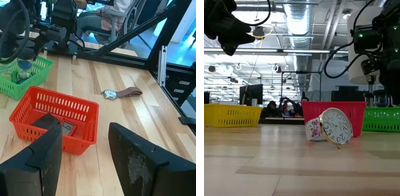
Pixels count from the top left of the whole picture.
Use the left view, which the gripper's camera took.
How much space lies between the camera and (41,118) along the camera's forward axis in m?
0.352

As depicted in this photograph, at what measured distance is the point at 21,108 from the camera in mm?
320

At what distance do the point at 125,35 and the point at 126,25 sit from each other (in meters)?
1.435

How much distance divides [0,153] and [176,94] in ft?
2.482

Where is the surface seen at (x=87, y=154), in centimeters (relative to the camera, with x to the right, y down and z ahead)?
(-2.0, 11.0, 33.9)

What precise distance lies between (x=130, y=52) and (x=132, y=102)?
39.8 cm

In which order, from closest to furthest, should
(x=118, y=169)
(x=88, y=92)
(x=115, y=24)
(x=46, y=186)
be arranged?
(x=46, y=186) → (x=118, y=169) → (x=88, y=92) → (x=115, y=24)

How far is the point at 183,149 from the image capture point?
0.434 meters

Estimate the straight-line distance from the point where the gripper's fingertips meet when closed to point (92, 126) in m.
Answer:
0.236

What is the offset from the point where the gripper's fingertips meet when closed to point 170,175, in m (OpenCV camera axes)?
(0.028, 0.003, -0.054)

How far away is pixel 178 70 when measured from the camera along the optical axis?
2.546ft

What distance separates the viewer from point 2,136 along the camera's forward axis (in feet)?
1.017

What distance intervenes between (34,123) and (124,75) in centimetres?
41.2

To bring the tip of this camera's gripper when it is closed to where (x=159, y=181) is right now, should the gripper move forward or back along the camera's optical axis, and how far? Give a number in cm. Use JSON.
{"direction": "back", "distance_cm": 5.0}

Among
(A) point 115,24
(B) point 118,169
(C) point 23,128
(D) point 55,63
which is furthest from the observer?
(A) point 115,24

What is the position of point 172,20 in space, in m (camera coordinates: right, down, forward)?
(0.248, -0.261, 0.636)

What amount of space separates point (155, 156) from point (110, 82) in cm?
52.6

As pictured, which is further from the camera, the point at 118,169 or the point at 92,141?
the point at 92,141

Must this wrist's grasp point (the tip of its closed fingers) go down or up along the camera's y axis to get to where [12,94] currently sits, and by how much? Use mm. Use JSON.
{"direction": "up", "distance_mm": 27}

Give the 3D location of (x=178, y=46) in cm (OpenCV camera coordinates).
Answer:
(173.3, -113.1, 412.6)

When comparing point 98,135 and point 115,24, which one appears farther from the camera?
point 115,24

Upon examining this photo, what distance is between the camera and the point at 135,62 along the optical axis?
735 mm

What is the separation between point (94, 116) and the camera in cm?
36.1

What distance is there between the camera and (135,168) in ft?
0.246

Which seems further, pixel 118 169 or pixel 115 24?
pixel 115 24

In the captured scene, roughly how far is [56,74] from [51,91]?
0.588ft

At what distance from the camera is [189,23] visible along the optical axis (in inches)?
164.70
